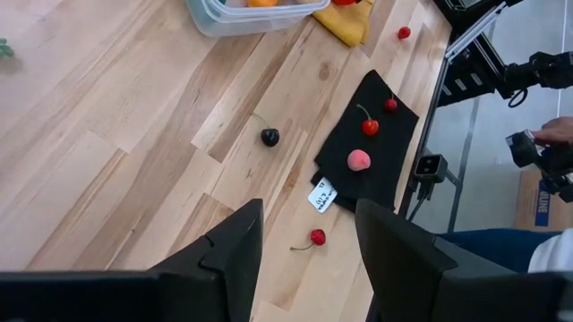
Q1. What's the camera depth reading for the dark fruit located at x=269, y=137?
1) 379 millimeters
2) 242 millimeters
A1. 1

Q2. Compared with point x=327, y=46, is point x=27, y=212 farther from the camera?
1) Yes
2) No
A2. 2

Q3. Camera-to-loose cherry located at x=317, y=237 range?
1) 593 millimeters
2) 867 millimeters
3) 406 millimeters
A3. 3

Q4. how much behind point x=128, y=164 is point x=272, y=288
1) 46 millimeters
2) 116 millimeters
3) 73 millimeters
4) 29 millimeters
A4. 3

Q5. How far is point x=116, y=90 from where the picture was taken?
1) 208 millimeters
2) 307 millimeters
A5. 2

